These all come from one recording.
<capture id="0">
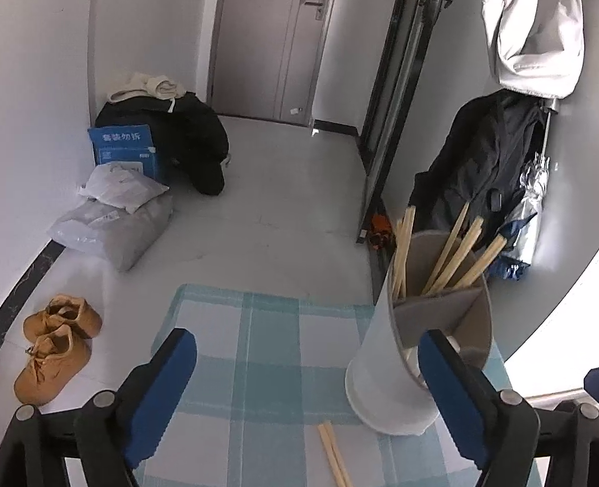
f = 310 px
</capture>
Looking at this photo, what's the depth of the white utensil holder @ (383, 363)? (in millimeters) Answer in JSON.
{"estimate_mm": 226}
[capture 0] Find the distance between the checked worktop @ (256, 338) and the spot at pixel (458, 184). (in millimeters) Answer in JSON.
{"estimate_mm": 403}
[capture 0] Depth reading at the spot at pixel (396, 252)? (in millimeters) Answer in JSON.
{"estimate_mm": 222}
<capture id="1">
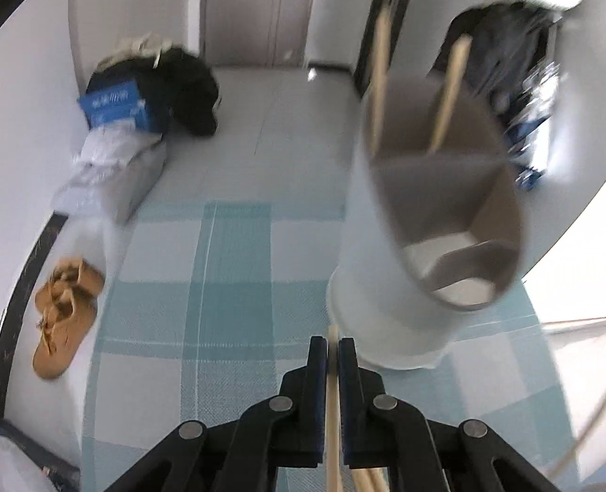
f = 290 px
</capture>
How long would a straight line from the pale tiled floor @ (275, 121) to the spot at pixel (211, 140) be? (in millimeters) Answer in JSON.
{"estimate_mm": 338}
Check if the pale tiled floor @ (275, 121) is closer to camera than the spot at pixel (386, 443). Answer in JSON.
{"estimate": false}
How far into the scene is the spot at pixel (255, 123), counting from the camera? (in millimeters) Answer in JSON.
{"estimate_mm": 1315}
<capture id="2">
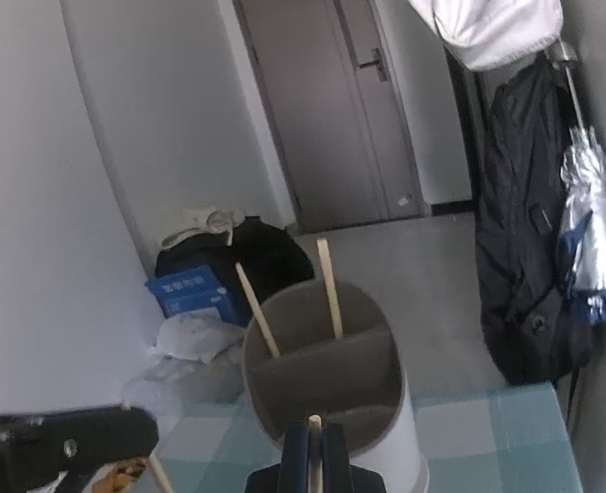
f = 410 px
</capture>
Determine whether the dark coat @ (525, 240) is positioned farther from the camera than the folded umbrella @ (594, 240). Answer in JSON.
{"estimate": true}
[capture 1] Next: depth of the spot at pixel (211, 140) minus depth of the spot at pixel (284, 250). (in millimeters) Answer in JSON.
{"estimate_mm": 911}
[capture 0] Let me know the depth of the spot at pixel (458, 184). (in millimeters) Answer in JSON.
{"estimate_mm": 475}
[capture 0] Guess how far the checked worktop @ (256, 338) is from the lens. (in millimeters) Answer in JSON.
{"estimate_mm": 342}
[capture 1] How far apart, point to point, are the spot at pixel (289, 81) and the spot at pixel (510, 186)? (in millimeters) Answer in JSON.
{"estimate_mm": 1996}
